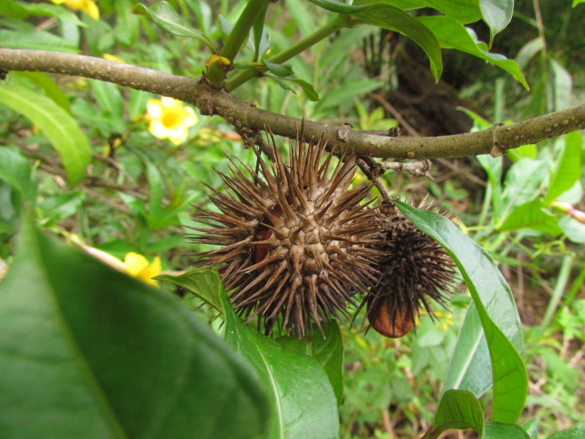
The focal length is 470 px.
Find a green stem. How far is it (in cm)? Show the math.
Position in the image: (292, 49)
Endpoints: (227, 86), (350, 19)
Size in the image = sqrt((350 - 227)^2 + (86 - 19)^2) = 140 px
True size ≈ 4.6 cm
Depth = focal length * true size / size in the image = 470 * 4.6 / 140 = 15.4 cm
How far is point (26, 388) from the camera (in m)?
0.067
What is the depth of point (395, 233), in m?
0.176
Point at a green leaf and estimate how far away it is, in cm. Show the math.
Position in the image: (487, 310)
Endpoints: (437, 214), (523, 407)
Size in the image = sqrt((523 - 437)^2 + (407 - 214)^2) = 211 px
True size ≈ 6.1 cm
Depth = focal length * true size / size in the image = 470 * 6.1 / 211 = 13.6 cm
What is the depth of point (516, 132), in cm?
13.2
